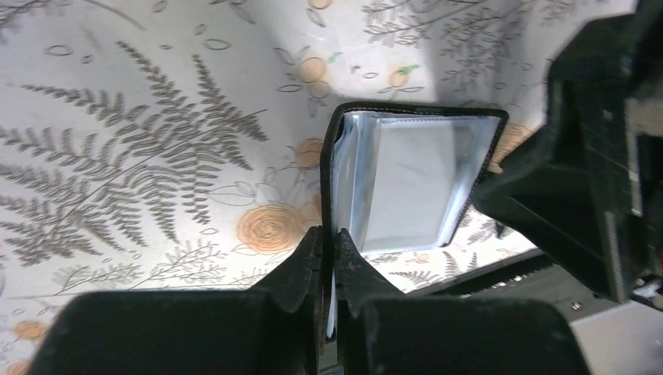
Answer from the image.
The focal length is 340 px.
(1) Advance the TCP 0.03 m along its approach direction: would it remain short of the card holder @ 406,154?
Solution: Yes
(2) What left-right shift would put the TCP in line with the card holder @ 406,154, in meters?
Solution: Right by 0.041 m
